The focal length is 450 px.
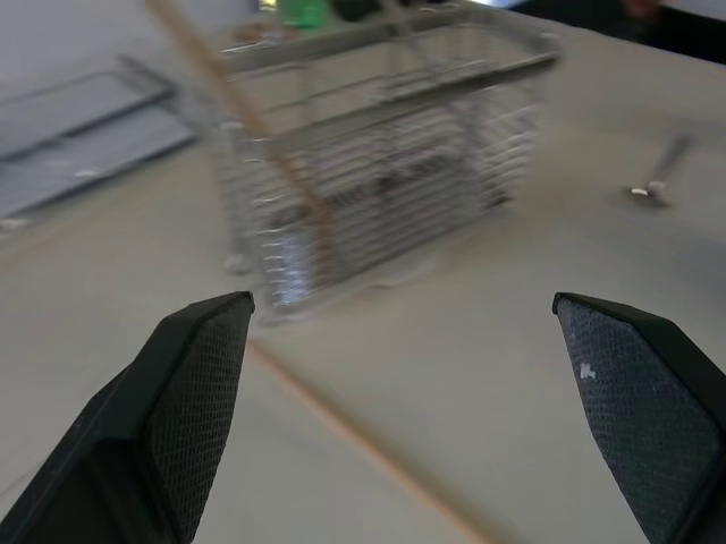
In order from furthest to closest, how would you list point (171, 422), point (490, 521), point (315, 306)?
point (315, 306) > point (490, 521) > point (171, 422)

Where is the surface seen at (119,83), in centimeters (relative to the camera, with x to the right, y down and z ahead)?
(-28.0, -22.0, 51.7)

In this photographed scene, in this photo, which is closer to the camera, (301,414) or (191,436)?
(191,436)

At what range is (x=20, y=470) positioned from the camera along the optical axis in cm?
23.8

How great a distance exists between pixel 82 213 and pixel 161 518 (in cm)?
39.6

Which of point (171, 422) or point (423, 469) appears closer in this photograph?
point (171, 422)

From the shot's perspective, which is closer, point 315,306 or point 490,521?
point 490,521

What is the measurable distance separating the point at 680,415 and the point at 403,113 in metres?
0.205

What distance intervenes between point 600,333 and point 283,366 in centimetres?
22.2

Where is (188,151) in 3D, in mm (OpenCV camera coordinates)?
(-172, -121, 446)

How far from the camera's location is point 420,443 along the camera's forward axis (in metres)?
0.244

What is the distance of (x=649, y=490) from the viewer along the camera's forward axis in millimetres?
70

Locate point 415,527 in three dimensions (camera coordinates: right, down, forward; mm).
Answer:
(26, 124, 216)

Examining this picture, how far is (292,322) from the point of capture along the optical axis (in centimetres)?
30.2

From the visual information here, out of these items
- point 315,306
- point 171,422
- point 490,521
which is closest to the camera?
point 171,422

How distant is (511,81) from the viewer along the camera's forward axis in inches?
9.81

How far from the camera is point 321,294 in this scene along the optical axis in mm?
315

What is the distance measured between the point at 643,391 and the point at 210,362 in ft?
0.234

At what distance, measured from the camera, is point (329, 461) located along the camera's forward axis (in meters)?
0.238

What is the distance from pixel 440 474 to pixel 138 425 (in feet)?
0.681

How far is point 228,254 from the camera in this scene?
0.346m

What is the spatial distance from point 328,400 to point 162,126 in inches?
13.90

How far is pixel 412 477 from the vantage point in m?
0.232
